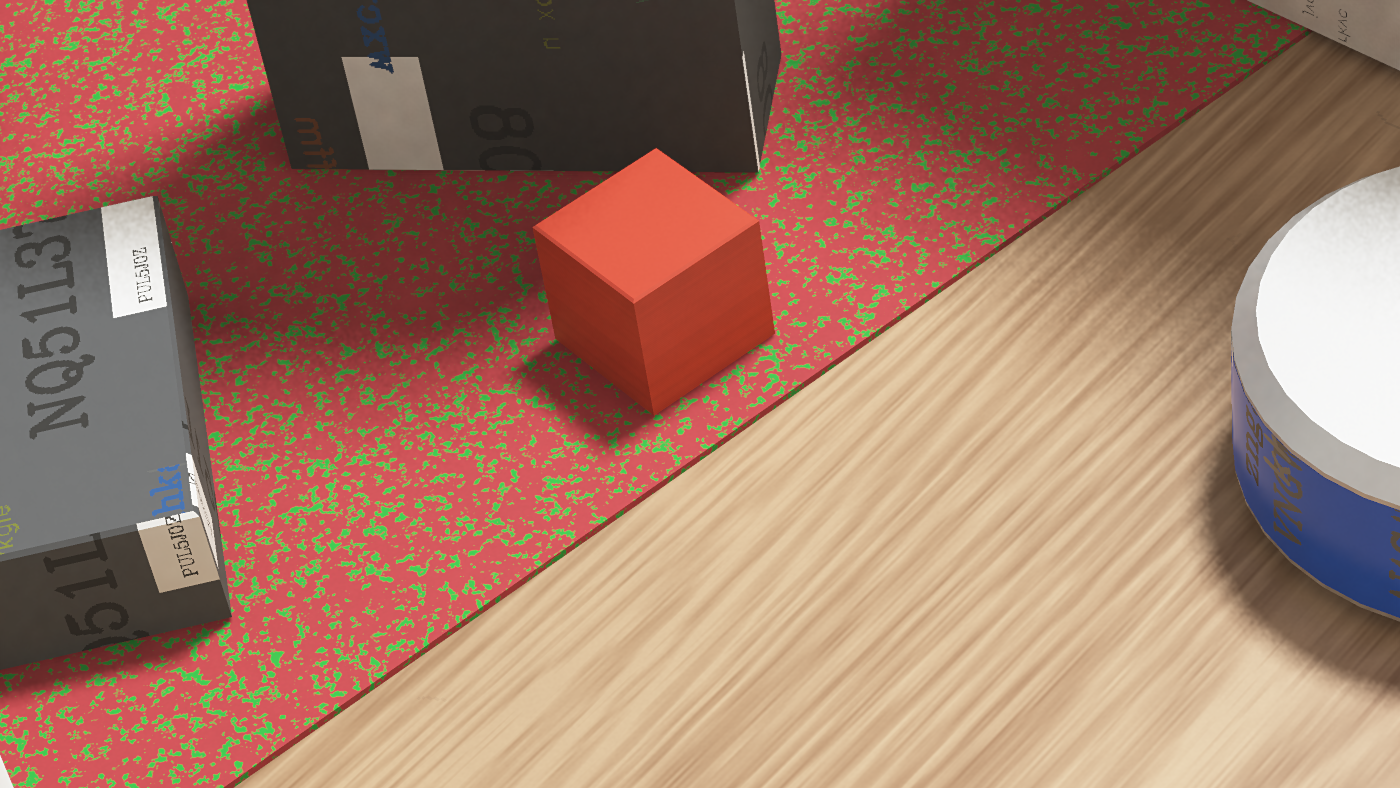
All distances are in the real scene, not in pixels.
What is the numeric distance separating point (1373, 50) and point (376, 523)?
210 mm

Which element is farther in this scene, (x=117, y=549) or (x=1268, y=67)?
(x=1268, y=67)

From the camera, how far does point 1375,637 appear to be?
556 millimetres

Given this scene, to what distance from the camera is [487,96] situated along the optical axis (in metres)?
0.646

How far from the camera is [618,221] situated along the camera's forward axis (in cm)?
60.3

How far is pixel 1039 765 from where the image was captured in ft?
1.789

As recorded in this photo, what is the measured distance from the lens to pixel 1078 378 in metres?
0.605

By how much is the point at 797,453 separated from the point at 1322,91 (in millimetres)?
132

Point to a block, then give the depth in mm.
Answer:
(655, 280), 591 mm

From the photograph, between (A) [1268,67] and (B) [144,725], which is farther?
(A) [1268,67]

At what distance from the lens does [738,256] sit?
60.1 cm

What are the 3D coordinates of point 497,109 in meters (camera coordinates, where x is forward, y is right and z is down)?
(0.648, -0.038, -0.054)

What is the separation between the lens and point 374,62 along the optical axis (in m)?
0.644

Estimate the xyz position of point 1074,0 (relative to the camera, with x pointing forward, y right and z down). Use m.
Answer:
(0.676, 0.074, -0.077)

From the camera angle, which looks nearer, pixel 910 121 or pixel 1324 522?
pixel 1324 522

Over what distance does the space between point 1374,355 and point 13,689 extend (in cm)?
23.3

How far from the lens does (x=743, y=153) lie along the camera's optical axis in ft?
2.123

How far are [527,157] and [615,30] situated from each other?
3.8 cm
